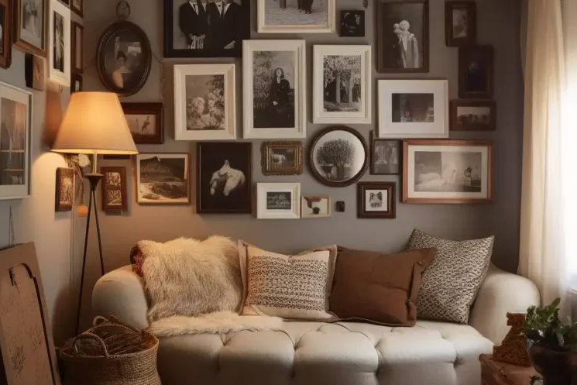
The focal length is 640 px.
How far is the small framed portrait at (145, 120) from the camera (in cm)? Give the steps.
Endpoints: (121, 106), (163, 106)
Actual span ≈ 26.5 cm
Span in the image = 163 − 121 = 42 px
Distance from the camera = focal length × actual span / span in the image = 640 × 26.5 / 42 = 403.8 cm
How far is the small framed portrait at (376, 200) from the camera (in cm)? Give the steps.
Endpoints: (356, 200), (395, 200)
Actual span ≈ 24.6 cm
Span in the image = 395 − 356 = 39 px
Distance from the camera = focal length × actual span / span in the image = 640 × 24.6 / 39 = 403.7 cm
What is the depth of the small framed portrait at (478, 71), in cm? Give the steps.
Endpoints: (476, 44), (476, 98)
Actual span ≈ 33.8 cm
Span in the image = 98 − 44 = 54 px
Distance from the camera = focal length × actual span / span in the image = 640 × 33.8 / 54 = 400.6 cm
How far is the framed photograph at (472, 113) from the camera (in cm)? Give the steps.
Endpoints: (449, 115), (496, 115)
Actual span ≈ 29.5 cm
Span in the image = 496 − 449 = 47 px
Distance from the camera = focal length × actual span / span in the image = 640 × 29.5 / 47 = 401.7 cm
